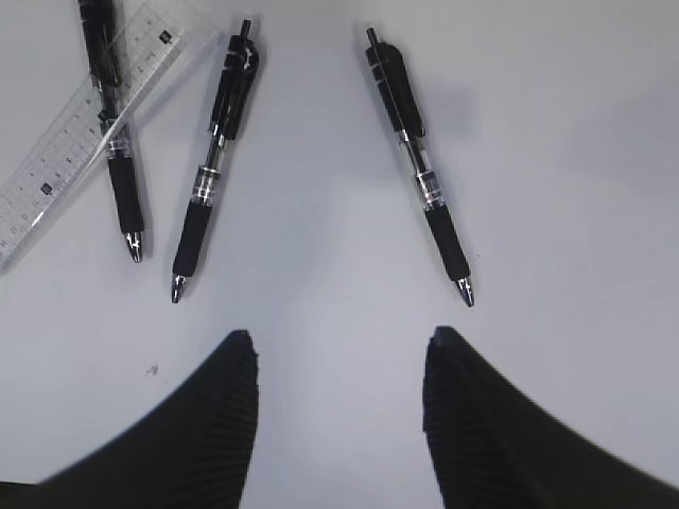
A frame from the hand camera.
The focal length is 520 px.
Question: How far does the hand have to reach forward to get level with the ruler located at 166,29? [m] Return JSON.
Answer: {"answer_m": 0.170}

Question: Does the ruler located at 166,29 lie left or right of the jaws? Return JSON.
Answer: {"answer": "left"}

